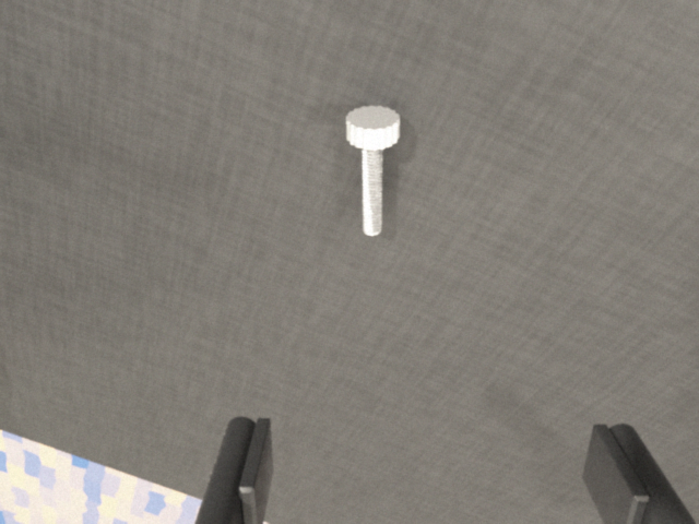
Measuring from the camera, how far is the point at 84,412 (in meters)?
0.302

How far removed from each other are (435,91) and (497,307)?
0.271ft

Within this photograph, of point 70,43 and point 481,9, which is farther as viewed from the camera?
point 70,43

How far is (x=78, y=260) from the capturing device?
0.734 feet

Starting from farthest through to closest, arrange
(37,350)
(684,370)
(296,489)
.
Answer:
(296,489), (37,350), (684,370)

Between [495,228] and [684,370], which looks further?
[684,370]

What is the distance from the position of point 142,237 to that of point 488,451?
0.175 metres

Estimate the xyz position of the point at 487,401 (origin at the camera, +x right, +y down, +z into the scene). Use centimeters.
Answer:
(5.7, 5.7, 23.4)

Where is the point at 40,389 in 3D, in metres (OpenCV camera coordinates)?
(-0.160, 0.066, 0.295)

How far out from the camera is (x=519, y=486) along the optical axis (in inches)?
10.66

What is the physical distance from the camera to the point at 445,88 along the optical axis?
15.1 centimetres

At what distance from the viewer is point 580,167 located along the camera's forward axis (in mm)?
159

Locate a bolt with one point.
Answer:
[372,137]

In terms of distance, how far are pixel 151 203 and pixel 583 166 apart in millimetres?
140

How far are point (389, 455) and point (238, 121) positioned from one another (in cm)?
17.9

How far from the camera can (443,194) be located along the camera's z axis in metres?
0.173

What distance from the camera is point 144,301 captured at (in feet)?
0.764

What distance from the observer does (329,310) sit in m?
0.216
